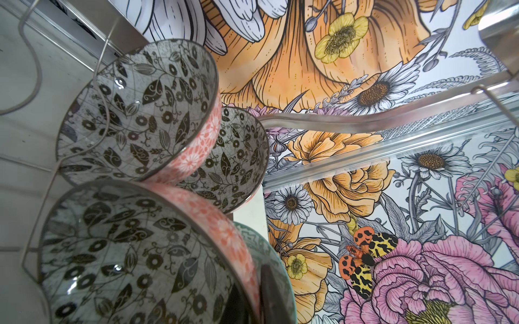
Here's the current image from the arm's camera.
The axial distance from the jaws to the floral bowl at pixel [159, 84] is 118 millimeters.
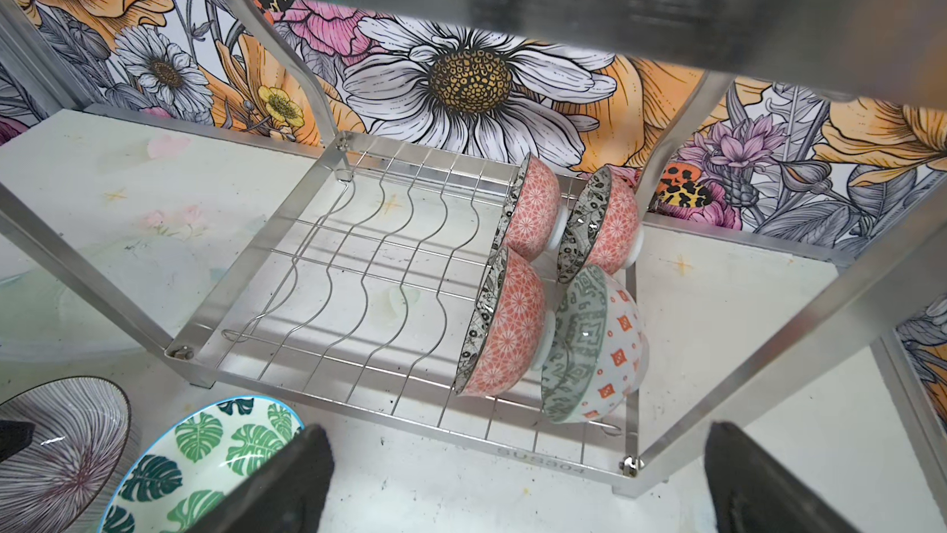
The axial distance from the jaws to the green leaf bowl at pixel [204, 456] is 125 millimeters.
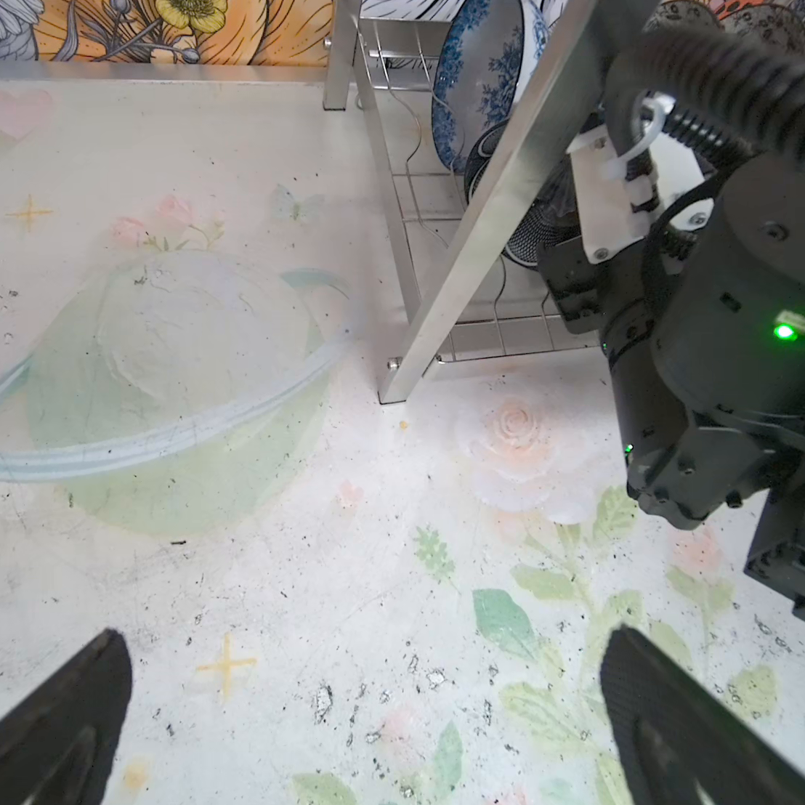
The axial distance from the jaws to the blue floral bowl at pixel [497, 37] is 381 millimeters.
